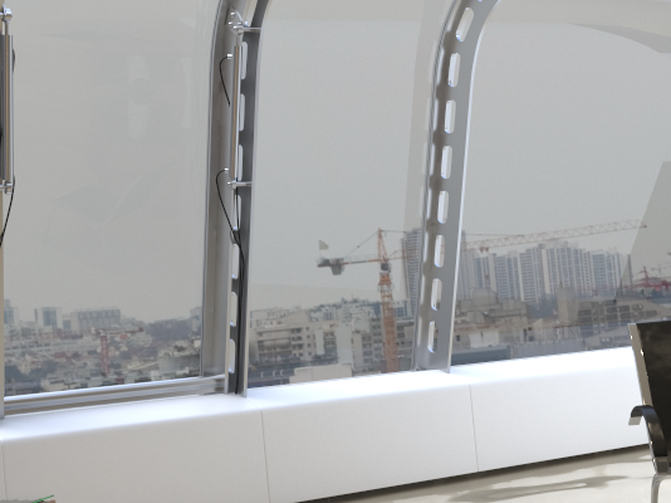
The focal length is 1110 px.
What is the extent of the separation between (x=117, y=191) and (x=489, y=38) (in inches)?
108

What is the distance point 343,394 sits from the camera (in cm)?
690

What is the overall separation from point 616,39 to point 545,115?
75cm

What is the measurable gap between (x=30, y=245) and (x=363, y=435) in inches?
91.4

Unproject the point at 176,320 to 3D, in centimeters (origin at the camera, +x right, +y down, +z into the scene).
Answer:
(-97, 42, 672)

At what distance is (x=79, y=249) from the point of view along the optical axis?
6.33 meters

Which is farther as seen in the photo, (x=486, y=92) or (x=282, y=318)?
(x=486, y=92)

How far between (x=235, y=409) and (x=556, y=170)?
3.08m

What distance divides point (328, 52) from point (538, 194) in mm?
2018

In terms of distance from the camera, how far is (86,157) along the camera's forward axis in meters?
6.26

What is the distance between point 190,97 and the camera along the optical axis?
6.53 metres

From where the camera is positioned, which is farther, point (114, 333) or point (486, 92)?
point (486, 92)

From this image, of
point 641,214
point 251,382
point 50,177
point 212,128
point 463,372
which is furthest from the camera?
point 641,214

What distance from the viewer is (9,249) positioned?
611cm

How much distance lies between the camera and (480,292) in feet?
26.0

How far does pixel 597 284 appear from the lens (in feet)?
27.9

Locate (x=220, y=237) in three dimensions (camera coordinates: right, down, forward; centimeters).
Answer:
(-69, -9, 667)

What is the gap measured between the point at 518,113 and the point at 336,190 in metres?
1.52

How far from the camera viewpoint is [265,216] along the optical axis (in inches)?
273

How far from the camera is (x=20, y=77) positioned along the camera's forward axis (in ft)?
19.7

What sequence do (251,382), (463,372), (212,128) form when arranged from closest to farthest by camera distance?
(212,128)
(251,382)
(463,372)

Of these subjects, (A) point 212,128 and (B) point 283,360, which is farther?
(B) point 283,360

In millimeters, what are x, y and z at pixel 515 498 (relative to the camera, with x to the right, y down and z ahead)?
(1029, 1413, 6386)
